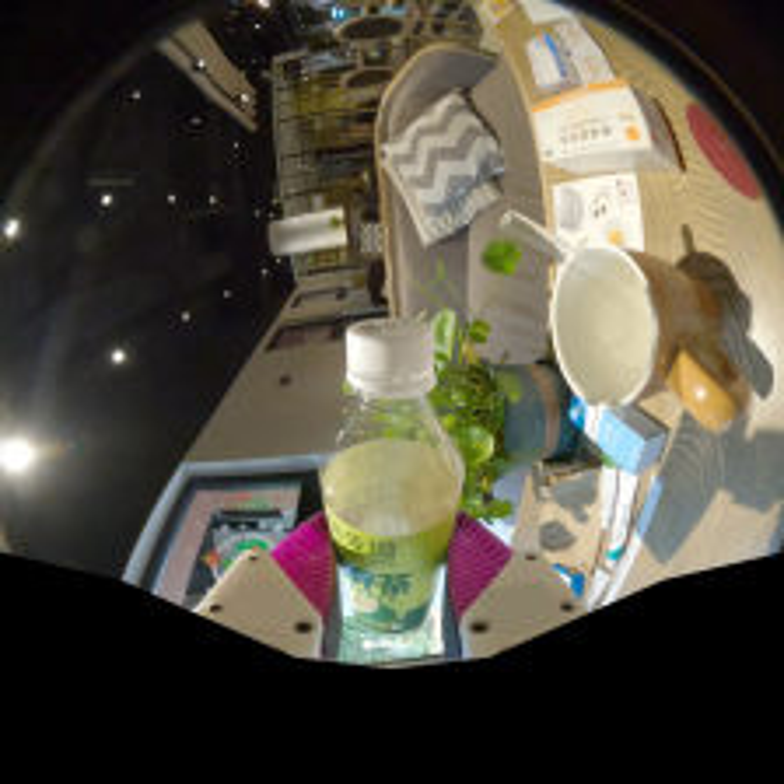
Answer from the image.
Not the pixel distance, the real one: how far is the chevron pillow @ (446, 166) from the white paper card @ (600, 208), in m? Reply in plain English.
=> From the chevron pillow @ (446, 166) to the white paper card @ (600, 208) it is 0.784 m.
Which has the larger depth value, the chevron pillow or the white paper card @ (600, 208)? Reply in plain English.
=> Between the chevron pillow and the white paper card @ (600, 208), the one lying at greater depth is the chevron pillow.
